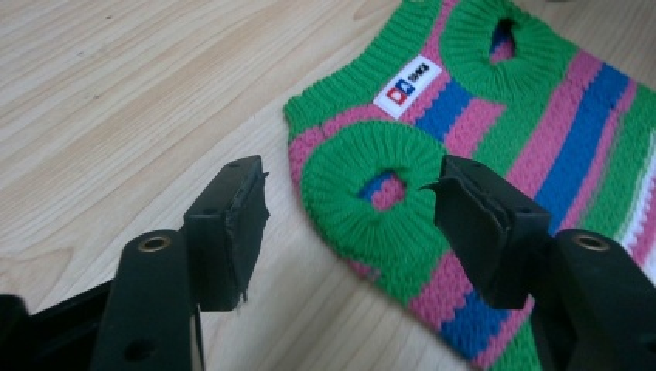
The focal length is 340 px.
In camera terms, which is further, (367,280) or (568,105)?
(568,105)

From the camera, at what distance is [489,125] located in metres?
0.151

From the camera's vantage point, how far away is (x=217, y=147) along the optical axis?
14.7cm

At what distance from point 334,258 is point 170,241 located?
70 millimetres

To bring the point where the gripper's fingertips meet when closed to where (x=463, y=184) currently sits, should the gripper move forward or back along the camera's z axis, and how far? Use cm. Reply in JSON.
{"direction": "back", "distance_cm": 3.3}

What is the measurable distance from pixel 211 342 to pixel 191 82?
0.117 m

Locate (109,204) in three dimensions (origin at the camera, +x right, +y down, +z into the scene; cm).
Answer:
(-8.7, 0.8, 13.4)

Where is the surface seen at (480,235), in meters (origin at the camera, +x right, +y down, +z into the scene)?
(0.036, 0.012, 0.077)

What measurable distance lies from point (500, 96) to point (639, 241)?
8.1cm

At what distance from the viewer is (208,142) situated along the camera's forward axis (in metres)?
0.148

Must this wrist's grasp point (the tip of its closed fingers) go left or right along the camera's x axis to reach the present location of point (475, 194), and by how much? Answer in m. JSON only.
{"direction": "right", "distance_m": 0.024}

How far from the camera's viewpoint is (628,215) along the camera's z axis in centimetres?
13.7

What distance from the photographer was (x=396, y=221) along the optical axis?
130mm

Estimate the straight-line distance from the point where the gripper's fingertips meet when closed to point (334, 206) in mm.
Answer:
19

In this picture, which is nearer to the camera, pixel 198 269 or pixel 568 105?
pixel 198 269

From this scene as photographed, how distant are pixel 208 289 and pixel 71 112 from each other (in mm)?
129

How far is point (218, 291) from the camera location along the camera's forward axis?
7.8cm

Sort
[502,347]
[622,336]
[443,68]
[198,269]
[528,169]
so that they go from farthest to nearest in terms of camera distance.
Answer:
[443,68] → [528,169] → [502,347] → [198,269] → [622,336]

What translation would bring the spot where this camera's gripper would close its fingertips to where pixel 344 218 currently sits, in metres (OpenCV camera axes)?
(-0.004, 0.006, 0.016)

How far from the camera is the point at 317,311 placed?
0.121 metres

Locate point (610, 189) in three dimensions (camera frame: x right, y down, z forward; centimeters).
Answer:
(12.1, 0.2, 14.1)

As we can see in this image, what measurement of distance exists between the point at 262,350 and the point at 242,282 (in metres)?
0.046

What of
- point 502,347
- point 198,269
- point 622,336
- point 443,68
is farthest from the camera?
point 443,68

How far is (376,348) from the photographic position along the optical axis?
11.6 centimetres

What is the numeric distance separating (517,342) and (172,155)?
152mm

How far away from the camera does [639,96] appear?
6.39 inches

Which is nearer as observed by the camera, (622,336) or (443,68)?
(622,336)
